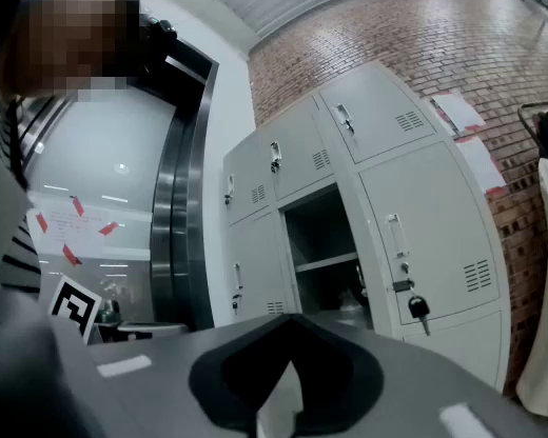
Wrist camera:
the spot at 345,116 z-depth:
47 cm
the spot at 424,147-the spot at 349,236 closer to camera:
The spot at 424,147
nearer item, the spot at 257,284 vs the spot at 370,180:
The spot at 370,180
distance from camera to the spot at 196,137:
82 cm
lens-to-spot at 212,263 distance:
67 cm
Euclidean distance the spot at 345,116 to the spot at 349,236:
46 cm
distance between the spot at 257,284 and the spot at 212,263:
24 cm
